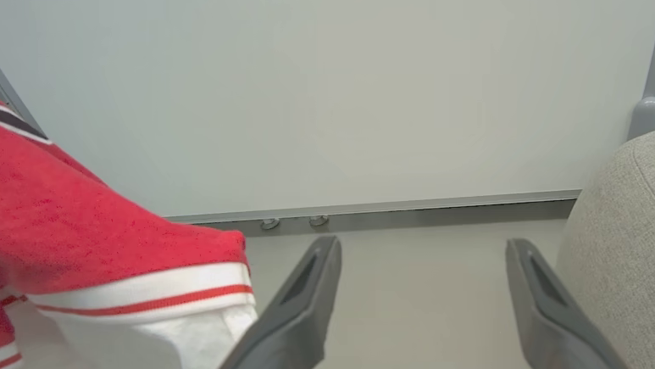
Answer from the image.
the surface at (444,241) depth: 713 millimetres
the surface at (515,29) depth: 516 millimetres
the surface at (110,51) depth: 663 millimetres
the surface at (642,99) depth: 518 millimetres
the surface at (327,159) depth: 695 millimetres
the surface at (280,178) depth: 738 millimetres
